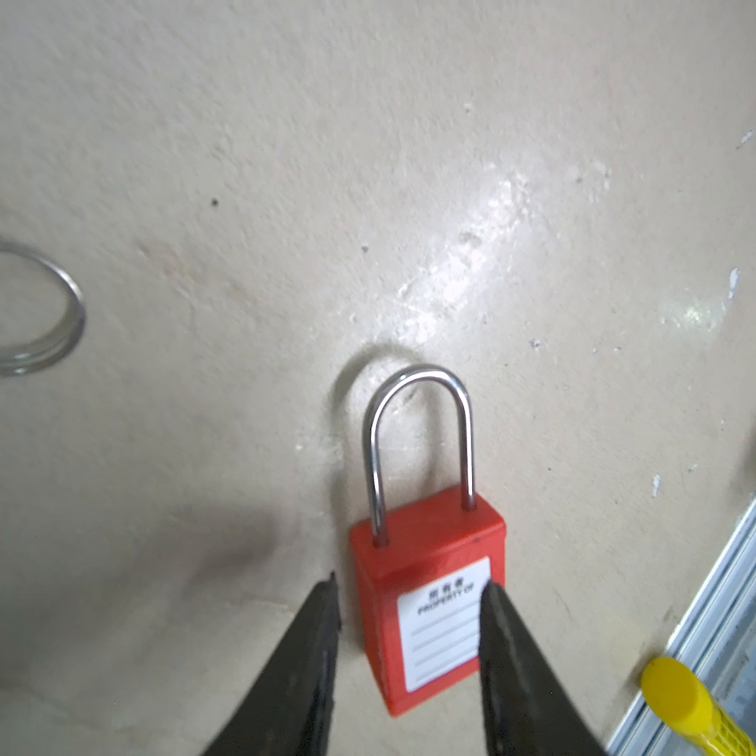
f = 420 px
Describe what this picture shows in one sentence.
A red padlock with a silver shackle and a white label lies on a scuffed pale surface between two dark gripper fingers, with a metal ring at the left and a yellow object at the lower right.

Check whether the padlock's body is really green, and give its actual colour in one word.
Red

How much space is there between your fingertips and the red padlock seen at x=429, y=588 in mm? Roughly is fine.
14 mm

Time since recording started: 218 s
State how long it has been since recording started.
218 seconds

